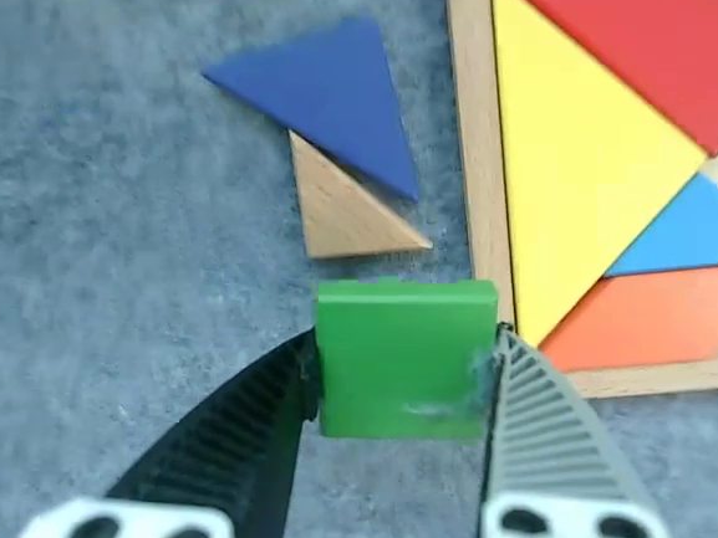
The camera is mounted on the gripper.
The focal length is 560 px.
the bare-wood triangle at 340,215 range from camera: 14.9 centimeters.
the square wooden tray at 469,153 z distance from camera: 14.3 centimeters.
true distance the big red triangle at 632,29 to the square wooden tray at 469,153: 4.7 centimeters.
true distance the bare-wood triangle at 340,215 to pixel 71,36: 8.7 centimeters.
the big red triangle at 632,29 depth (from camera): 13.3 centimeters.
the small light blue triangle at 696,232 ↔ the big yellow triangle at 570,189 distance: 3.4 centimeters.
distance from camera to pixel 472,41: 13.6 centimeters.
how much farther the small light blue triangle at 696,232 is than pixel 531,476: 6.1 centimeters.
